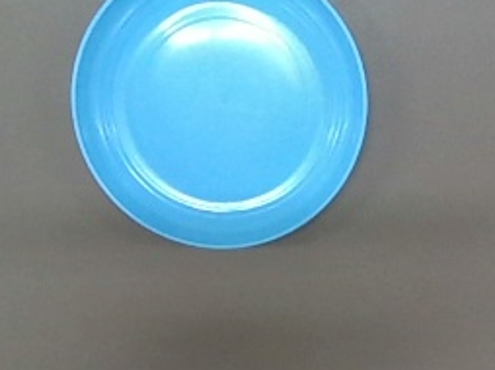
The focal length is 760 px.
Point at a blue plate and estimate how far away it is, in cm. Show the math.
Position in the image: (219, 104)
Opposite edges: (73, 100), (367, 100)
Size in the image = 367 - 73 = 294 px
Real size ≈ 19.6 cm
Depth = focal length * real size / size in the image = 760 * 19.6 / 294 = 50.7 cm
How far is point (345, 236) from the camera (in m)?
0.55
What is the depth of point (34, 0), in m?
0.51
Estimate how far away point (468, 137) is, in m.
0.54
